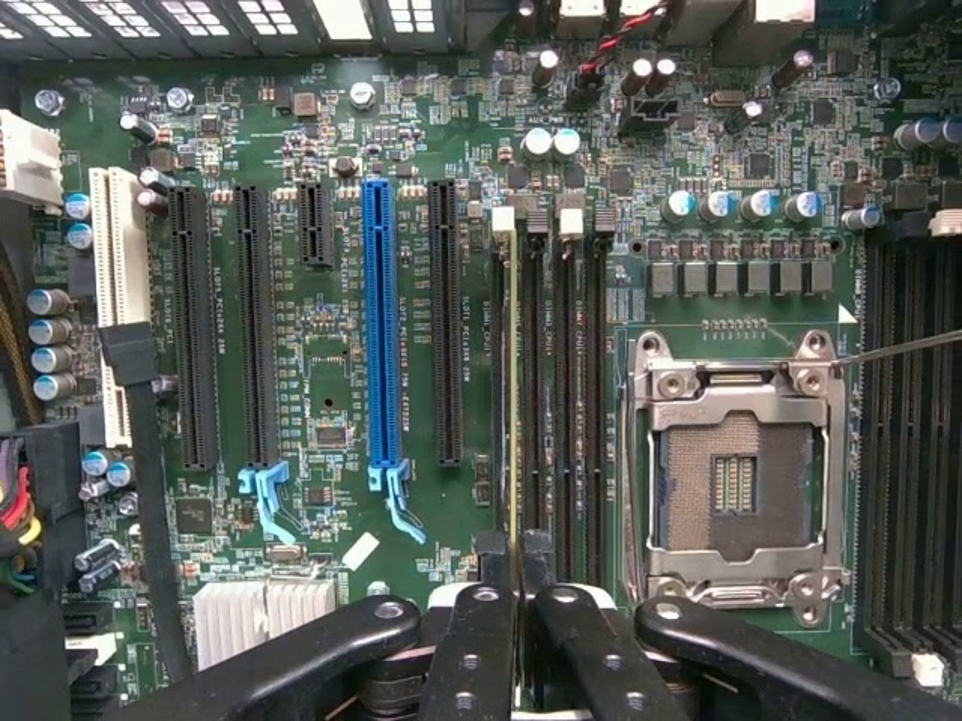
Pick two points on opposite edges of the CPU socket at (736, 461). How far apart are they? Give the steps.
Real span ≈ 8.4 cm
Edge pixels: (735, 361), (739, 607)
Apparent span = √((739 − 735)² + (607 − 361)²) = 246 px
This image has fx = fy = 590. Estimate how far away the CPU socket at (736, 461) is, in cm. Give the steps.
Depth = focal length × real span ÷ apparent span = 590 × 8.4 ÷ 246 = 20.1 cm
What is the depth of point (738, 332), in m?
0.198
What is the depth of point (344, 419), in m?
0.198
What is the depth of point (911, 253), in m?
0.195
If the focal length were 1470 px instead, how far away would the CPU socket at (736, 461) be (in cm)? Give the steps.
Depth = focal length × real span ÷ apparent span = 1470 × 8.4 ÷ 246 = 50.2 cm
